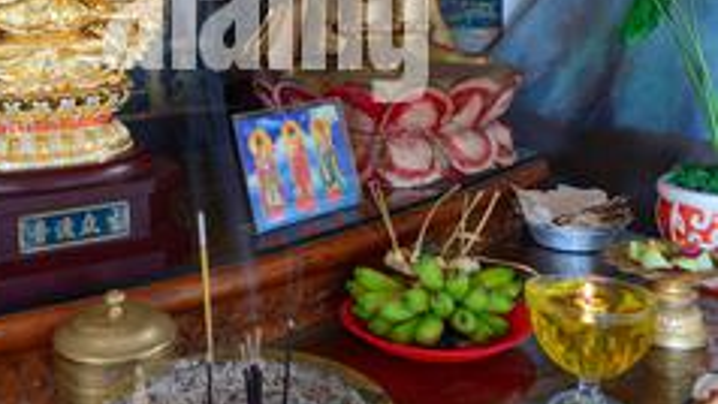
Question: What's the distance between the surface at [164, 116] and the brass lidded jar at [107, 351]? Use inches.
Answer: The distance is about 28.4 in.

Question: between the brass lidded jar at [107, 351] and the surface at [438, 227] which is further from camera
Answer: The surface at [438, 227] sits farther back.

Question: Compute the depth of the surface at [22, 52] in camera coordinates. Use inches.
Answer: Close to 39.8 in.

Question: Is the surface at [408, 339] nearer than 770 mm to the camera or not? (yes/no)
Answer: No.

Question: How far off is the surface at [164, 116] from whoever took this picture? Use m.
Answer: The depth is 1.540 m.

